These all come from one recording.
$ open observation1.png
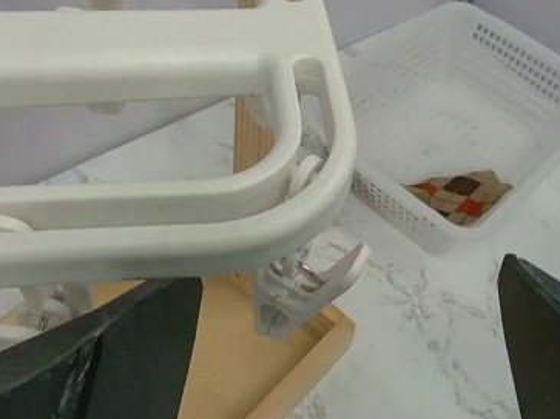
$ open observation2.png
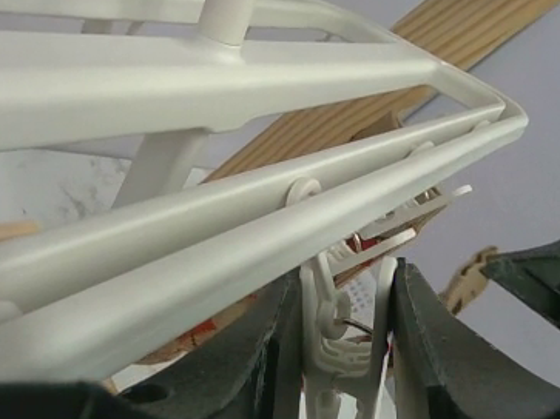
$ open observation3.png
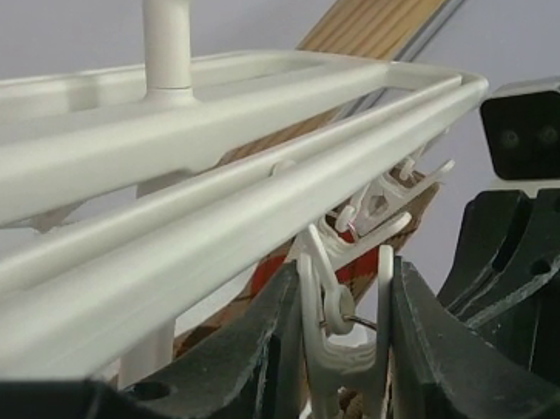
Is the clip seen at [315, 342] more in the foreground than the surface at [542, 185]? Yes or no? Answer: Yes
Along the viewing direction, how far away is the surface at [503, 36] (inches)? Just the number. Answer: 36.3
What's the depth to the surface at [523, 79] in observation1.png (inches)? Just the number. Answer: 31.8
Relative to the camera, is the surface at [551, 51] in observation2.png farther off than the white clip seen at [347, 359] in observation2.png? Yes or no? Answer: Yes
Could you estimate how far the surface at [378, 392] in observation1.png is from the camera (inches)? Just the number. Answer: 23.3
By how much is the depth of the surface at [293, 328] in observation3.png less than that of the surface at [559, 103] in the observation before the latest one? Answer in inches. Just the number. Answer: 30.6
